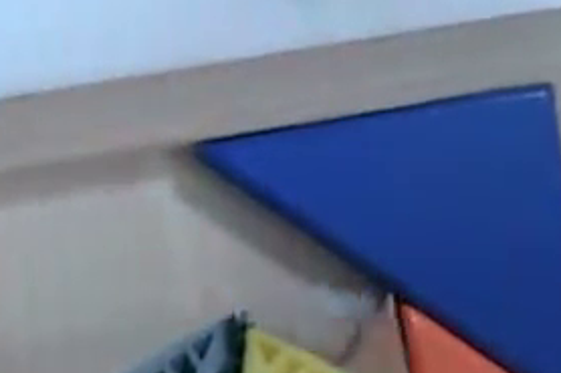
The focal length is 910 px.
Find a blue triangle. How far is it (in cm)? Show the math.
Pixel: (442, 198)
Edge pixels: (403, 296), (546, 87)
Apparent size = √((546 - 403)² + (296 - 87)²) = 253 px
Actual size ≈ 3.4 cm
Distance from the camera = focal length × actual size / apparent size = 910 × 3.4 / 253 = 12.2 cm
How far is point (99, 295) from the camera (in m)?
0.125
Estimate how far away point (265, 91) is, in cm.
12.2
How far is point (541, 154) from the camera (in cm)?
12.2
